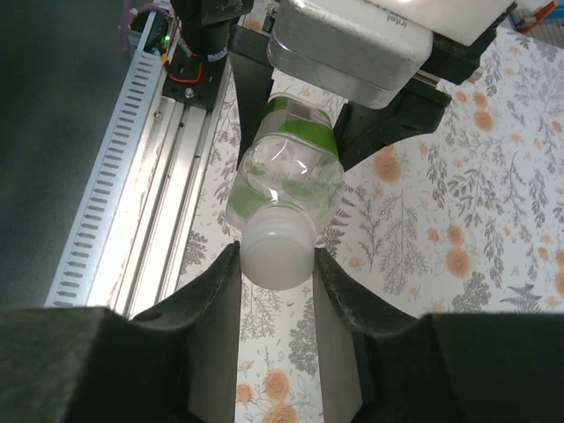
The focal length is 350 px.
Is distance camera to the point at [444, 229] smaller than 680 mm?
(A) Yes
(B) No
A
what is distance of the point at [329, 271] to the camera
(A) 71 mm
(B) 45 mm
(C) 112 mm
C
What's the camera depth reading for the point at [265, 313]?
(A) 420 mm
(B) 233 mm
A
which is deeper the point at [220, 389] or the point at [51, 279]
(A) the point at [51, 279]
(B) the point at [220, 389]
A
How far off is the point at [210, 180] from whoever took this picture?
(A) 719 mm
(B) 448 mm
B
